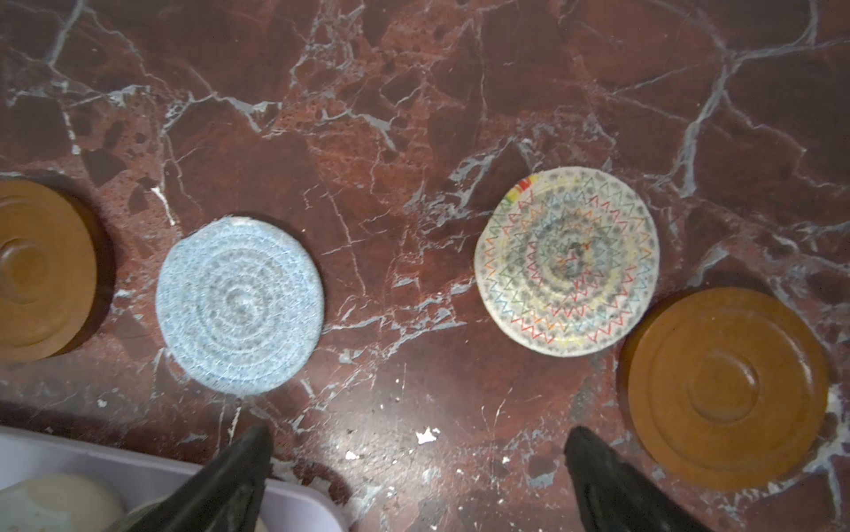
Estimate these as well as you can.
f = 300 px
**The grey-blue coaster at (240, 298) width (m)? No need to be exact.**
0.11 meters.

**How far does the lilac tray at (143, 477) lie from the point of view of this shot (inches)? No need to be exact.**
8 inches.

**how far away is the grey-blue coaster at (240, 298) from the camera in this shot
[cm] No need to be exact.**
19 centimeters.

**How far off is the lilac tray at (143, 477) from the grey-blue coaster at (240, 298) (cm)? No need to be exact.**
13 centimeters.

